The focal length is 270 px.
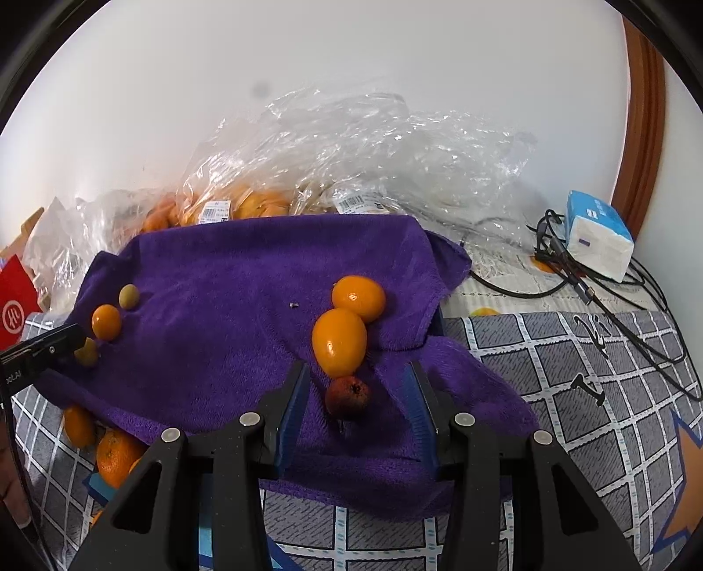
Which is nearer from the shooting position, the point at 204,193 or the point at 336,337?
the point at 336,337

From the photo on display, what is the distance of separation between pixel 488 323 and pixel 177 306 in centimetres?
25.2

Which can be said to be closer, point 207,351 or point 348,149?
point 207,351

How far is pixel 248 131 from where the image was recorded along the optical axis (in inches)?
10.80

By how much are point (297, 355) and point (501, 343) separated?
13.7cm

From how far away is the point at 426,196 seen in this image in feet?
0.894

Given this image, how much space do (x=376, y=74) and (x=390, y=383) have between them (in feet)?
1.155

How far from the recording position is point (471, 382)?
11.3 cm

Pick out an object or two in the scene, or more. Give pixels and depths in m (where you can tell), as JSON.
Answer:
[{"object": "purple towel", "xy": [228, 272], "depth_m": 0.233}, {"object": "small red fruit", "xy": [348, 397], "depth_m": 0.126}, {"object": "tissue pack", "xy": [597, 233]}]

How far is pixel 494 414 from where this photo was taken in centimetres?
9.7

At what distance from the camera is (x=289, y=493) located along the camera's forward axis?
105 mm

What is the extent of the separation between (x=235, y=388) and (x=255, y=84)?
378 millimetres

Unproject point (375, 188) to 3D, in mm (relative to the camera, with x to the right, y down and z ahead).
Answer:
(19, -111, 255)

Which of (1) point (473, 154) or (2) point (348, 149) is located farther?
(2) point (348, 149)

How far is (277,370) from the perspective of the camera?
6.16 inches

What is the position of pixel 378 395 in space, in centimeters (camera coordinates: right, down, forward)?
(1.2, 5.3, 14.2)

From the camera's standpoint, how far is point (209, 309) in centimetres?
19.7

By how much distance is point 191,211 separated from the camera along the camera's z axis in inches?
11.86
